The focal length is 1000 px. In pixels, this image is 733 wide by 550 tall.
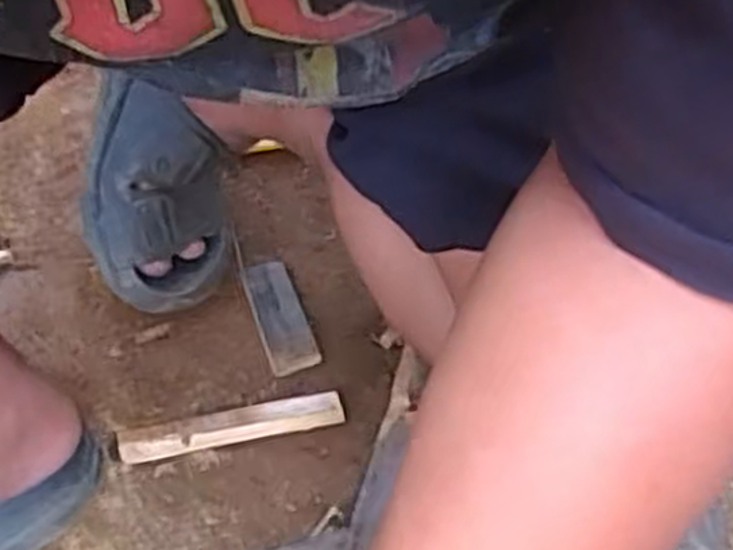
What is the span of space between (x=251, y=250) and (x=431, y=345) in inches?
10.61

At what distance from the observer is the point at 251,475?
1.972ft

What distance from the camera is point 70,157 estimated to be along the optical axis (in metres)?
0.877

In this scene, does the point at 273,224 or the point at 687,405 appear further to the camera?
the point at 273,224

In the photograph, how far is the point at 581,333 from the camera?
0.929 ft

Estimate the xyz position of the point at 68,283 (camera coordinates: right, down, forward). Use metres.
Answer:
(-0.214, 0.005, 0.744)

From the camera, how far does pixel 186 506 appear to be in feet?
1.931

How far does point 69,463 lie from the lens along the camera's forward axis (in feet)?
1.894

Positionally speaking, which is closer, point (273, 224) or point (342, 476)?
point (342, 476)

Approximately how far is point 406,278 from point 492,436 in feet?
0.922

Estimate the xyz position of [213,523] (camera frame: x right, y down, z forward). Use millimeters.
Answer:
(-84, 137, 579)

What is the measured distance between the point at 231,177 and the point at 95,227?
16.1 cm

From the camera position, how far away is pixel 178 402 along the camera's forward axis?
25.64 inches

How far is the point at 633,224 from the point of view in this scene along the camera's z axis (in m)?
0.272

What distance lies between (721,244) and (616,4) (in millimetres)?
73

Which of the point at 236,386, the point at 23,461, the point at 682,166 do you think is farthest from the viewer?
the point at 236,386

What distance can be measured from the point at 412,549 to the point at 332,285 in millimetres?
435

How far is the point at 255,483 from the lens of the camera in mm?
597

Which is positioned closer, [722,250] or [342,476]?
[722,250]

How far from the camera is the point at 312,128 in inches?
25.52

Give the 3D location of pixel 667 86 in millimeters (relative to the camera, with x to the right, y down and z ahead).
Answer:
(68, -42, 220)

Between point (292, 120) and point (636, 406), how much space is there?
0.437 meters

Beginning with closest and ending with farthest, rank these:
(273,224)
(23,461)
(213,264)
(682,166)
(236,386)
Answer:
1. (682,166)
2. (23,461)
3. (236,386)
4. (213,264)
5. (273,224)
